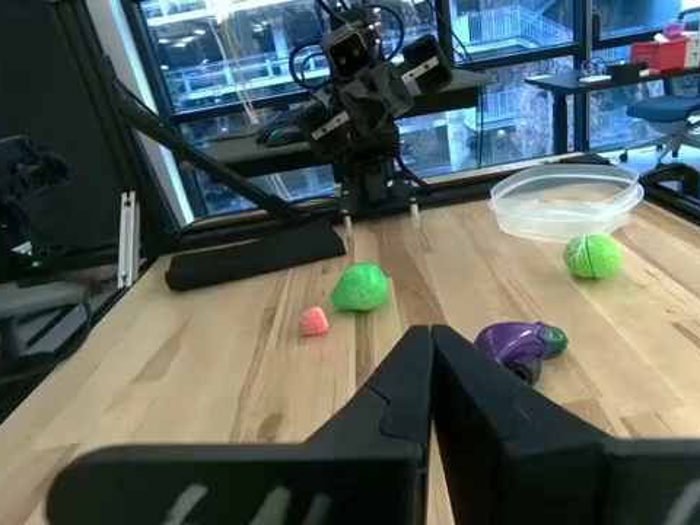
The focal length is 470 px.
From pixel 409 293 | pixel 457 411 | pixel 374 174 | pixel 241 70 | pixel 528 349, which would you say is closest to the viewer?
pixel 457 411

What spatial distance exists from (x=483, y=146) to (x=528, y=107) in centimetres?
41.0

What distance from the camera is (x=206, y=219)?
2.835 ft

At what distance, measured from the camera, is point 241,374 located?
1.427ft

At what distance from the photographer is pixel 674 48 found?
235.4 cm

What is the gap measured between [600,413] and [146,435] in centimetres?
33.8

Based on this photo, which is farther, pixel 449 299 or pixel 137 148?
pixel 137 148

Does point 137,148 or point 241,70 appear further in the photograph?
point 241,70

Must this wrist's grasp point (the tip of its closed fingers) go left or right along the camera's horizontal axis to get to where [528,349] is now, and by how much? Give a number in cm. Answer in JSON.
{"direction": "right", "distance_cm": 11.4}

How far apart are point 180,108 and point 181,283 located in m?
3.068

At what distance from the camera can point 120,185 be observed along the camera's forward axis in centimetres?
75.4

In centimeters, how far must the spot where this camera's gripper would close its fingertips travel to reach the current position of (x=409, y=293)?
40.8

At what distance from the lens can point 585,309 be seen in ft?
1.372

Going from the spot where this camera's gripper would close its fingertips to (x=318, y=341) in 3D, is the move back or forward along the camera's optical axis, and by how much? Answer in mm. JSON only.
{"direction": "forward", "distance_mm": 350}

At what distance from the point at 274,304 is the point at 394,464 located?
0.526 metres

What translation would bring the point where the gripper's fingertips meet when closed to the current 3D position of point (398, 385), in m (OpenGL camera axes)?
(-0.012, 0.000, 0.034)

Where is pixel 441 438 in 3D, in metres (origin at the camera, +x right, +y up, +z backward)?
(0.018, -0.034, -0.090)

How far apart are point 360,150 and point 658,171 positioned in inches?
16.76

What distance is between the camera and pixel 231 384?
1.391ft

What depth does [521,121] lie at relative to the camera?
10.862 ft

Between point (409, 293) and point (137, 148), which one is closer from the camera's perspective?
point (409, 293)

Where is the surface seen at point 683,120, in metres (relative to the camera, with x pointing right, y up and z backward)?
(2.447, 1.047, -3.272)

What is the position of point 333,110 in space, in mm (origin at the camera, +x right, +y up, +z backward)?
(-19, 182, -573)

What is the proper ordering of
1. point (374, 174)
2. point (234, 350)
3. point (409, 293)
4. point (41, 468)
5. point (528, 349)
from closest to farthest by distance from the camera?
point (528, 349) < point (41, 468) < point (234, 350) < point (409, 293) < point (374, 174)

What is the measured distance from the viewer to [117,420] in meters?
0.408

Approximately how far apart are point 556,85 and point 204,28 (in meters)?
2.232

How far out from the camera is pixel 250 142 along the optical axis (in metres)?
1.271
